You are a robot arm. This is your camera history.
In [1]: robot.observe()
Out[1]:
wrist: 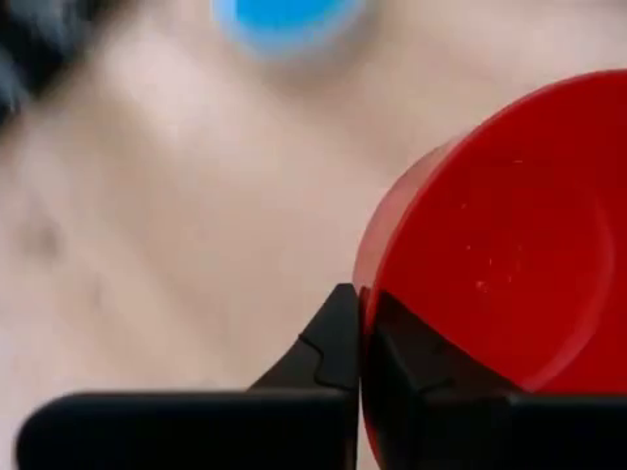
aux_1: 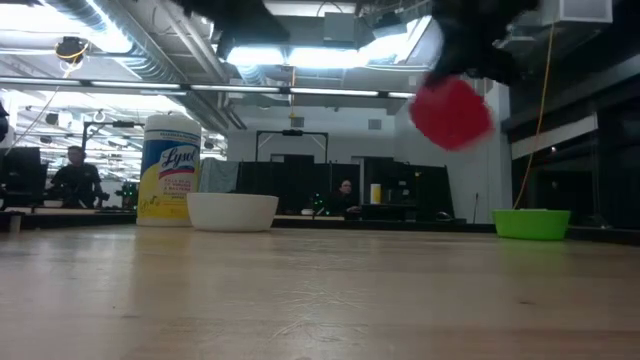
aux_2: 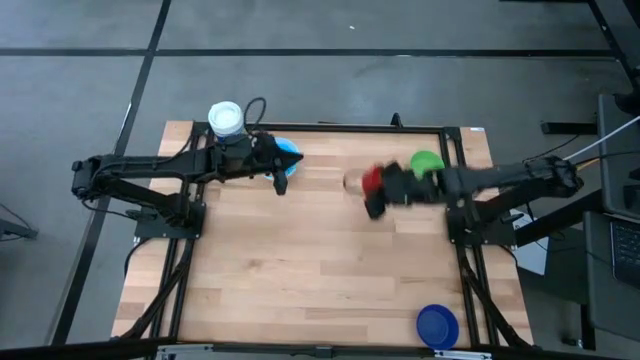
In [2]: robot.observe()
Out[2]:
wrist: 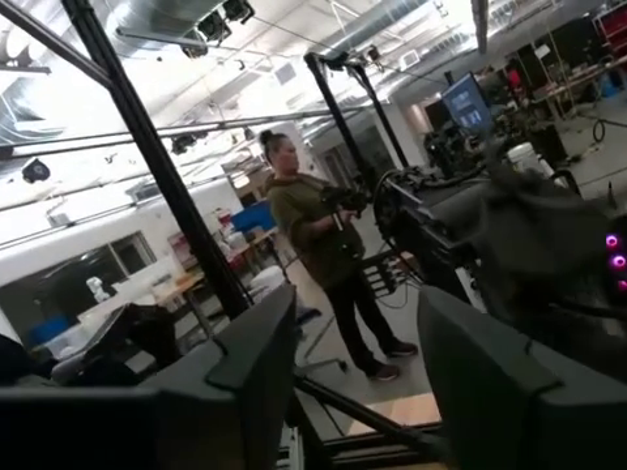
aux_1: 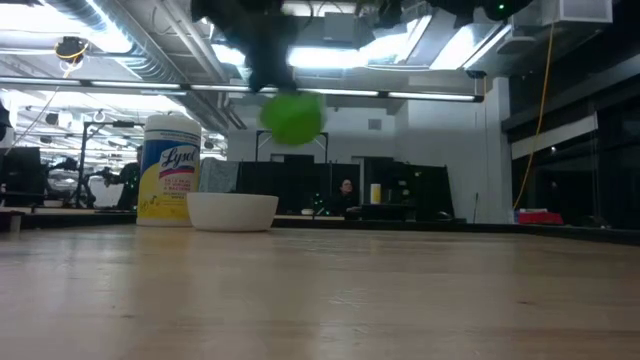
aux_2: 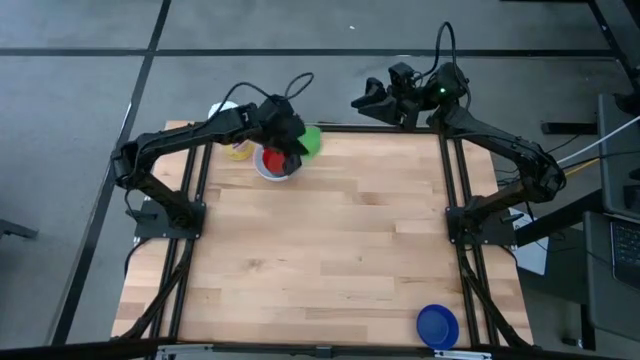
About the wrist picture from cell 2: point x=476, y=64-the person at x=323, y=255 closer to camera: The person at x=323, y=255.
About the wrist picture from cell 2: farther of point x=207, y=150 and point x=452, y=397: Point x=207, y=150.
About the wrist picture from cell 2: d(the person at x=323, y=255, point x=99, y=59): 182.1 centimetres.
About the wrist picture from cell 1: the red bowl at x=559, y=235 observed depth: 14.2 centimetres.
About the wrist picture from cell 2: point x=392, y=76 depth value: 511.2 centimetres.
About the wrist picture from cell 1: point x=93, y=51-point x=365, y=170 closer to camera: Point x=365, y=170.
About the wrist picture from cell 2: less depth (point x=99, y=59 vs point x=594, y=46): Point x=99, y=59.
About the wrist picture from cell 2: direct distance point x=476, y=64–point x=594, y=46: 146.6 centimetres.
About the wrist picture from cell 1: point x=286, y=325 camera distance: 31.8 centimetres.
